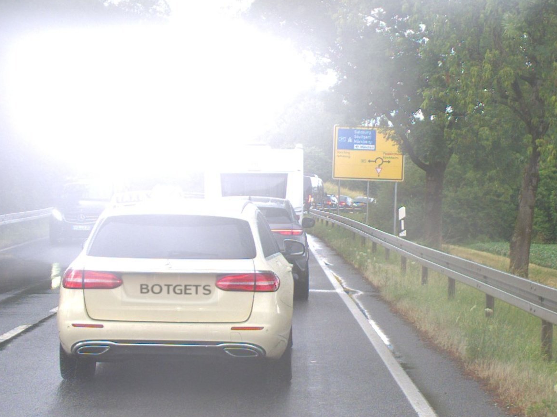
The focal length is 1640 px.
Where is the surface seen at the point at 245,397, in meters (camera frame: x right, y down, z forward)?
(-0.25, 1.41, 12.30)

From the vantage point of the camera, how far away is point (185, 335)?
470 inches

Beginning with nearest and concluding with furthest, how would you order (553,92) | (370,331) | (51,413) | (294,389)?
1. (51,413)
2. (294,389)
3. (370,331)
4. (553,92)

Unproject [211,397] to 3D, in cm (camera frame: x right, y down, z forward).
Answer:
(-50, 141, 1229)

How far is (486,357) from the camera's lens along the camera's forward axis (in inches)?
577

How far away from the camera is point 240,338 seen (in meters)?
12.0

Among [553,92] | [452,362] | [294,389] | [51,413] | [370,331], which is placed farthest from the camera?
[553,92]

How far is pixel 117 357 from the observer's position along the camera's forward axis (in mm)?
11877

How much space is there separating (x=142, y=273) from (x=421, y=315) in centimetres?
909

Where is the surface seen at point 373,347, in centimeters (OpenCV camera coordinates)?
(97, 140, 1670)

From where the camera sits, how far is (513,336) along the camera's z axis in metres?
16.4

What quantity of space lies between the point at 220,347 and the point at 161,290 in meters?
0.62

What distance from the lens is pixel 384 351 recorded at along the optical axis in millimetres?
16057

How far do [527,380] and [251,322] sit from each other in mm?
2433

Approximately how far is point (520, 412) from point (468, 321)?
22.1 ft

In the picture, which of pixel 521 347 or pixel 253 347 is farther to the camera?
pixel 521 347

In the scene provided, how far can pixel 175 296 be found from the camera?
1200 cm

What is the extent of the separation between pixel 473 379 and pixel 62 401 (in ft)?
12.3

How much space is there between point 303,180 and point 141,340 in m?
25.4

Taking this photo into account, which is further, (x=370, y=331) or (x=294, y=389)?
(x=370, y=331)

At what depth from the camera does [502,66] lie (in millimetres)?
33501

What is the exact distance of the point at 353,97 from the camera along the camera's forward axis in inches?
2040
